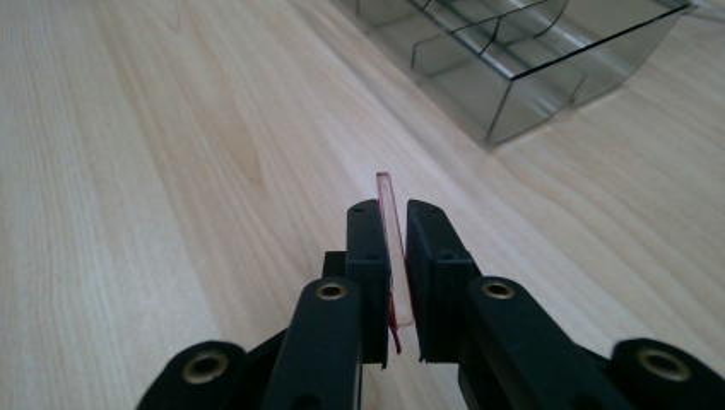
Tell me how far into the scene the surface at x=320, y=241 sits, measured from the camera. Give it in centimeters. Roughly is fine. Approximately 16 centimeters.
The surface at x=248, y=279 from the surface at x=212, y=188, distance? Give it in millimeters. 50 millimeters
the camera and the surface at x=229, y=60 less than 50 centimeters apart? Yep.
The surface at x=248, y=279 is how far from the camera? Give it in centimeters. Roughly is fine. Roughly 15 centimeters from the viewpoint.
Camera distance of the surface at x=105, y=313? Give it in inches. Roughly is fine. The camera is 5 inches from the surface at x=105, y=313.
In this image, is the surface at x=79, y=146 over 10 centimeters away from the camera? Yep.
